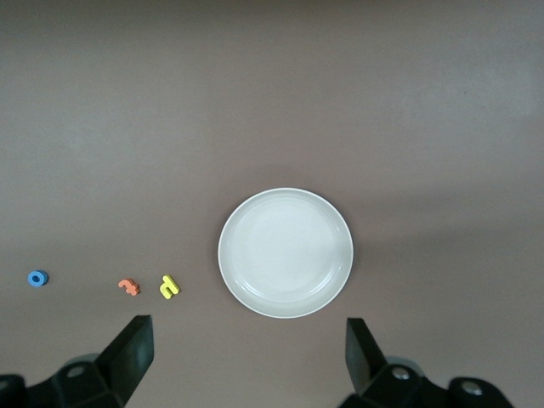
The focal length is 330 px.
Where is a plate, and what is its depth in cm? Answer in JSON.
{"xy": [286, 250], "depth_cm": 50.2}
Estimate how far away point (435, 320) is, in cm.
52.2
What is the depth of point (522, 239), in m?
0.50
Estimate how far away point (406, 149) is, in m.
0.48
